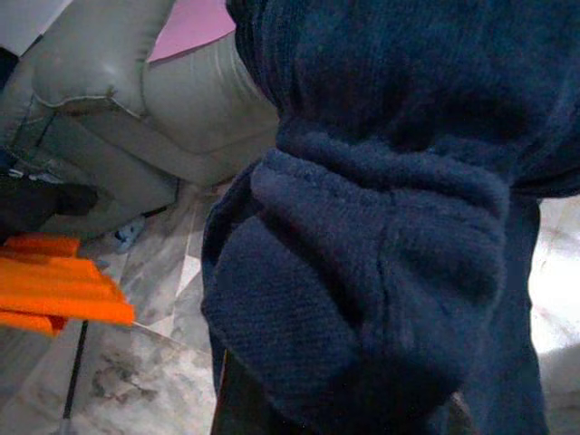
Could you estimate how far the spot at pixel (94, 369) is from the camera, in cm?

113.5 centimetres from the camera.

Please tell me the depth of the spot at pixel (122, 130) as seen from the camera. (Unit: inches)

Maybe 33.9 inches.

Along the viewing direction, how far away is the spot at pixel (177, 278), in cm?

Maybe 110.3 centimetres.

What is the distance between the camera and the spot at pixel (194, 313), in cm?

Close to 102.1 centimetres.

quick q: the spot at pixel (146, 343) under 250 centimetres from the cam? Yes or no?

Yes

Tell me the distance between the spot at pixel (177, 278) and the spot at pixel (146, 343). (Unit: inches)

I get 7.9 inches.

